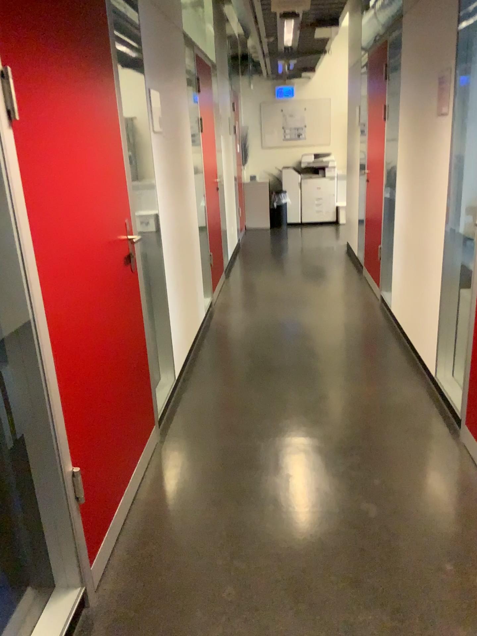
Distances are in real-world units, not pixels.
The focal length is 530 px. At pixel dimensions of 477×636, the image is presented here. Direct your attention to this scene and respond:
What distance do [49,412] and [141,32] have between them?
6.68ft

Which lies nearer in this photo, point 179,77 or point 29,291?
point 29,291

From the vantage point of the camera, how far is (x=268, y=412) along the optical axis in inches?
114

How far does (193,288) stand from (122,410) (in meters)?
1.90

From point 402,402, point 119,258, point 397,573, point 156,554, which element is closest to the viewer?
point 397,573

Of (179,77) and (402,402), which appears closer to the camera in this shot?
(402,402)

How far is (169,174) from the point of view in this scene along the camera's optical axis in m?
3.16

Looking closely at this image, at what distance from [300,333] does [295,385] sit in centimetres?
86

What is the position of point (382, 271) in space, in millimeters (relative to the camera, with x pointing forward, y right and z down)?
(4367, 1199, -332)

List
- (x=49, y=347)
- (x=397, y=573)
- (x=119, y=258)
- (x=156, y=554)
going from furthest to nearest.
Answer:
(x=119, y=258) → (x=156, y=554) → (x=397, y=573) → (x=49, y=347)

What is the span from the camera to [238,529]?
204 cm

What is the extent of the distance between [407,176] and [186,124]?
62.9 inches

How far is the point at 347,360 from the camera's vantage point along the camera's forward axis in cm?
347

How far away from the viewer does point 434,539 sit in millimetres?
1928

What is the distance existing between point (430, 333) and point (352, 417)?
0.67 m

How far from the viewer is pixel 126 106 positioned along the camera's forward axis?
100 inches

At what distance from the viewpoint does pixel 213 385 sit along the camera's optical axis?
3270 millimetres

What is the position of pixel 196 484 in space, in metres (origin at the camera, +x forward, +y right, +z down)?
(2.32, -0.18, 0.76)

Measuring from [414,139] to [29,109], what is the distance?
8.46 feet

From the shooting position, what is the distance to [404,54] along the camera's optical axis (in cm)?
348

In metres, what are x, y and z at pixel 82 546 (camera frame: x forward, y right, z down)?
(1.68, -0.49, 0.75)

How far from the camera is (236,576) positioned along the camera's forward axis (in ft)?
5.97

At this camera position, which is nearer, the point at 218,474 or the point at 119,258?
the point at 119,258
